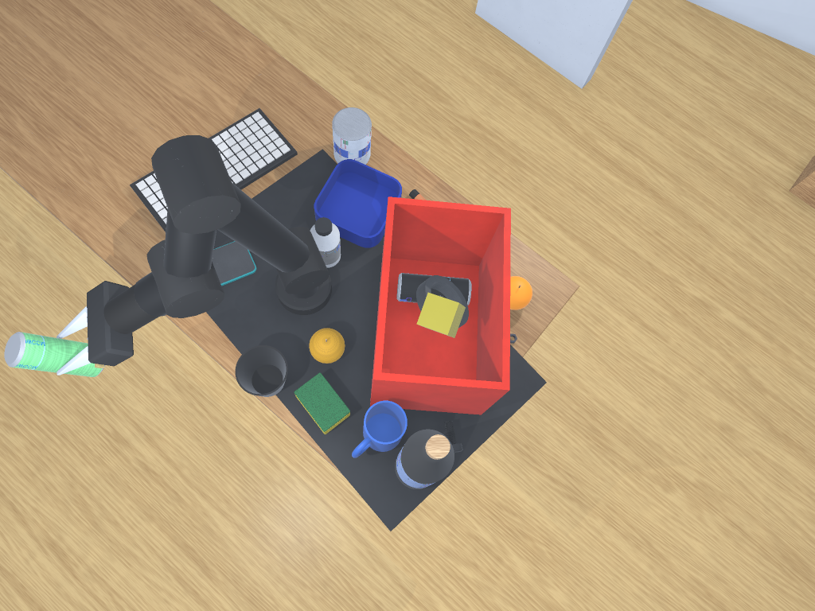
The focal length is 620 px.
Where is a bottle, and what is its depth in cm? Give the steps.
Position in the image: (424, 459)
Edges: (411, 435), (435, 481)
Span in pixels = √((435 - 411)² + (481 - 435)²) = 52 px
Actual span ≈ 7.2 cm
Distance from the camera = focal length · actual span / span in pixels = 620 · 7.2 / 52 = 85.8 cm
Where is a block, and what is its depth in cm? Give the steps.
Position in the image: (441, 315)
Edges: (423, 308), (460, 321)
Span in pixels = √((460 - 423)² + (321 - 308)²) = 39 px
Actual span ≈ 6.3 cm
Distance from the camera = focal length · actual span / span in pixels = 620 · 6.3 / 39 = 100.2 cm
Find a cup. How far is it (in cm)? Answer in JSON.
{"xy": [262, 371], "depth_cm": 110.8}
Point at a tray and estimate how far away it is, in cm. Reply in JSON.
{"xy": [357, 201], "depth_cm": 123.6}
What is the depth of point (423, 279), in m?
1.136
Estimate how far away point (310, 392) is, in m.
1.069
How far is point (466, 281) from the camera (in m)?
1.145
